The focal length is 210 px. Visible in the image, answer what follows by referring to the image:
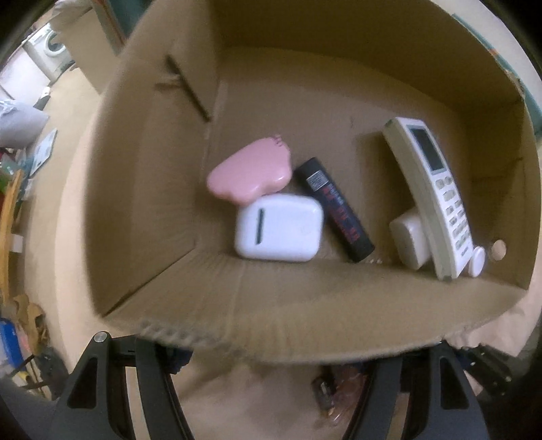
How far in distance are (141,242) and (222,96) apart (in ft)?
0.382

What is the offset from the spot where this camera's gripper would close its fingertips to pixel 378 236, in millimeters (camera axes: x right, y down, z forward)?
(80, -30, 6)

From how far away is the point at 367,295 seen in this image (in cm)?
8.6

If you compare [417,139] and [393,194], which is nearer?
[417,139]

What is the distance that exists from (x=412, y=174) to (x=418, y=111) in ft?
0.278

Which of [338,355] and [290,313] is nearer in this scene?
[338,355]

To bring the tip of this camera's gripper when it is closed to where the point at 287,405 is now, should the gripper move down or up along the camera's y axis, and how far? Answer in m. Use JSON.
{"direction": "down", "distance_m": 0.092}

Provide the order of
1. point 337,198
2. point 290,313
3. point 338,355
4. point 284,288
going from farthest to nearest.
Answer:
1. point 337,198
2. point 284,288
3. point 290,313
4. point 338,355

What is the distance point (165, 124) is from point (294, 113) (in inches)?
3.50

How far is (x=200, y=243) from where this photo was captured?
0.130 m

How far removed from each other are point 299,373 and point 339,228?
0.103 m

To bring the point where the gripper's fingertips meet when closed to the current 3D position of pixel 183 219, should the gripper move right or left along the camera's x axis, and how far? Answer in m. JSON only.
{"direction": "left", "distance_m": 0.048}

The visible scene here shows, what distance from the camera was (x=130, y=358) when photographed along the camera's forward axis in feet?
0.201

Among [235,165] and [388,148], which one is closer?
[235,165]

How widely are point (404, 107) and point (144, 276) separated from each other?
21.7cm

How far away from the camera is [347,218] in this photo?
0.128m

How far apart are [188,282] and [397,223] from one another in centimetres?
13.6

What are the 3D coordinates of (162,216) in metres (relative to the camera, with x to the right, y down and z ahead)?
(-0.049, -0.007, 0.088)

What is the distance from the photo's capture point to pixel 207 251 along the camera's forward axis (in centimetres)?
13.0

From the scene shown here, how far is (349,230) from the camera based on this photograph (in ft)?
0.420

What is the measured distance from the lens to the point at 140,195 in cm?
6.9

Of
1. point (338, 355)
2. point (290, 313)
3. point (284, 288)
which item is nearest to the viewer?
point (338, 355)

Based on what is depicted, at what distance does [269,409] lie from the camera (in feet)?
0.363

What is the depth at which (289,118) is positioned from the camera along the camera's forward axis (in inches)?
5.08

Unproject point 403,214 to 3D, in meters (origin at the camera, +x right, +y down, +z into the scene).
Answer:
(0.098, -0.012, 0.129)

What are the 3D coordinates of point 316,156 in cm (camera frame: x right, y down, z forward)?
(3.2, -5.0, 13.2)

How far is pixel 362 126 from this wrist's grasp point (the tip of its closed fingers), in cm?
13.2
